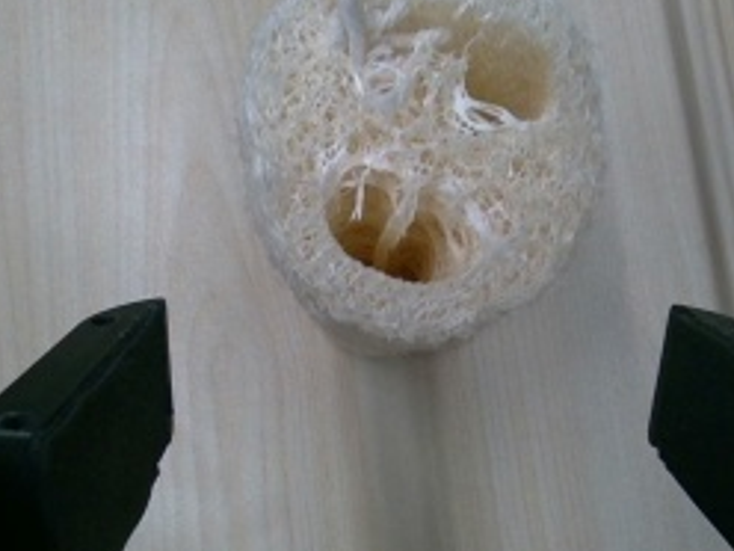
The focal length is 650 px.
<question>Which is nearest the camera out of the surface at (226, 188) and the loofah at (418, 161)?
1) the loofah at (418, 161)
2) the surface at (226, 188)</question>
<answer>1</answer>
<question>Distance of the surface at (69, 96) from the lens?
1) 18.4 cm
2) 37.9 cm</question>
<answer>1</answer>
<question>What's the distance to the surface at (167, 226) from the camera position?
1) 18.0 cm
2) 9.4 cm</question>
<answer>1</answer>
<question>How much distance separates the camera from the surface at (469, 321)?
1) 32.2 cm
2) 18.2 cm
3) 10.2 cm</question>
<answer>3</answer>
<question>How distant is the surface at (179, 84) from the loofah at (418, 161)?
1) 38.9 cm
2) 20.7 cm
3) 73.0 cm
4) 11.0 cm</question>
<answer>4</answer>
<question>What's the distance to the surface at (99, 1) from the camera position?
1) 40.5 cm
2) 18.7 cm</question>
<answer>2</answer>
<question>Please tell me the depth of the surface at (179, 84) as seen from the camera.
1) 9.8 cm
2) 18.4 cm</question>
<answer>2</answer>
